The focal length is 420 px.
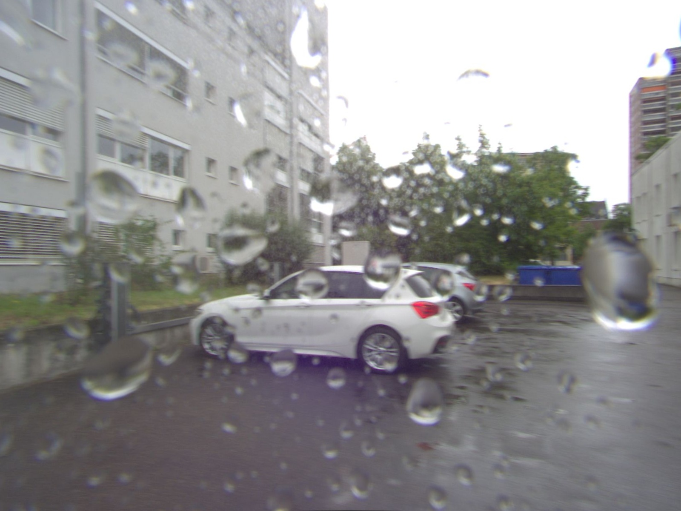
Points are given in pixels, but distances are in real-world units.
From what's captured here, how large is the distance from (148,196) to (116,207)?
139 centimetres

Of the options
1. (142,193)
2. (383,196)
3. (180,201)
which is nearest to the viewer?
(142,193)

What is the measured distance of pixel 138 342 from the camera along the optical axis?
6.83m

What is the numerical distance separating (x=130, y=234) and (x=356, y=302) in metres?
8.13

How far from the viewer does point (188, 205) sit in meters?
16.4

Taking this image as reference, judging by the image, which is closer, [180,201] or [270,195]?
[180,201]

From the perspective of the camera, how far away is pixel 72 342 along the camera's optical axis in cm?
574

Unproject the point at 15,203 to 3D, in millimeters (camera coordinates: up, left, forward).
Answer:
(1221, 7933, 10384)

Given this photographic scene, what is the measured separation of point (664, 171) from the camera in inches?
1102

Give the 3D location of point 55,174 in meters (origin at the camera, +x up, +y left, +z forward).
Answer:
(2.10, 7.70, 11.49)

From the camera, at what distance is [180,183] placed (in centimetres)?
1616

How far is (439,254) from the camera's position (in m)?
23.9

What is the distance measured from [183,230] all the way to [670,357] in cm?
1510

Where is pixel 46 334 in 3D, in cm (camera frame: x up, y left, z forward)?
(-97, 376, 540)

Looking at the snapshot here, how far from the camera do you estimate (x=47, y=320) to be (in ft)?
19.2

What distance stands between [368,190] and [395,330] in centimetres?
3526

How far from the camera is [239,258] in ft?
42.3

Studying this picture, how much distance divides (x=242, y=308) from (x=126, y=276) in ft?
5.49

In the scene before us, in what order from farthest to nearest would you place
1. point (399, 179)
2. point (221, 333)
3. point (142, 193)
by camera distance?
point (399, 179) > point (142, 193) > point (221, 333)

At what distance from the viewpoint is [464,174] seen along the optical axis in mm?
26434

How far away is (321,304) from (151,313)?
10.4 ft

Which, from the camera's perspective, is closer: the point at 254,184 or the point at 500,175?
the point at 254,184

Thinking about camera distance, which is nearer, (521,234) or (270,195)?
(270,195)
